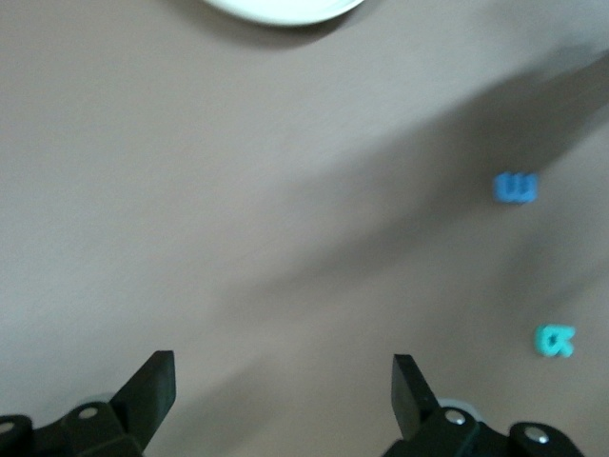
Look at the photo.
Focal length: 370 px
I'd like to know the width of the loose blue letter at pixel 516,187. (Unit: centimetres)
2.7 centimetres
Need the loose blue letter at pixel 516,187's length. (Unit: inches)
1.6 inches
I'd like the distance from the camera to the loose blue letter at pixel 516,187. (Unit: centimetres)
31.9 centimetres
